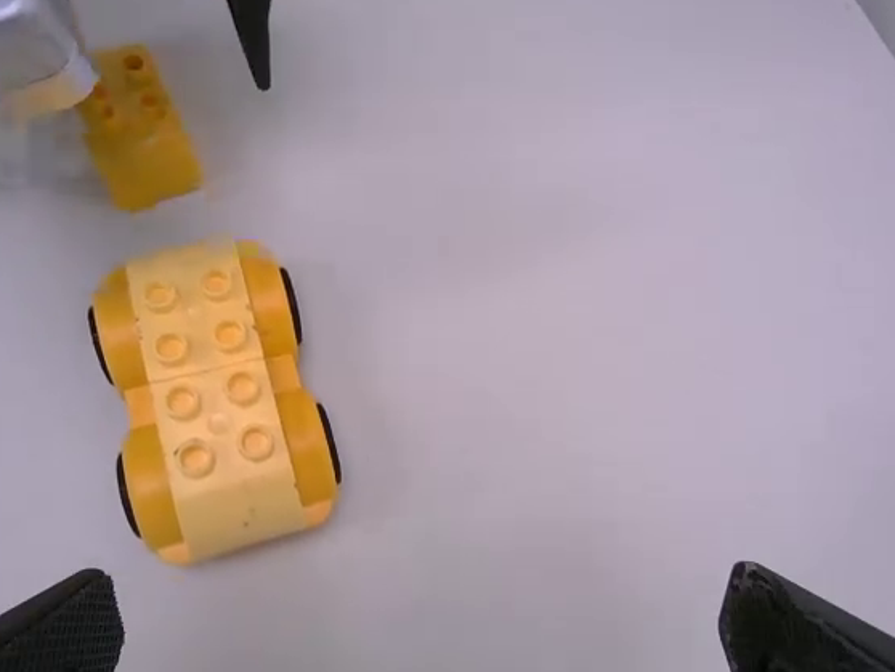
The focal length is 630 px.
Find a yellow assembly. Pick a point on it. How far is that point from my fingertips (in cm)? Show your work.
Where the fingertips would meet: pixel (418, 601), depth ≈ 9.5 cm
Yellow assembly: pixel (228, 467), depth ≈ 16.7 cm
Ahead = object depth - fingertip depth = 16.7 - 9.5 = 7.2 cm
Right of the fingertips ≈ -5.0 cm
Down from the fingertips ≈ -0.9 cm
Straight-line distance = √(ahead² + right² + down²) = √(7.2² + (-5.0)² + (-0.9)²) = 8.8 cm
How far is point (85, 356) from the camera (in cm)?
20.7
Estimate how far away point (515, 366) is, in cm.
23.5
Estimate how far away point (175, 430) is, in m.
0.17
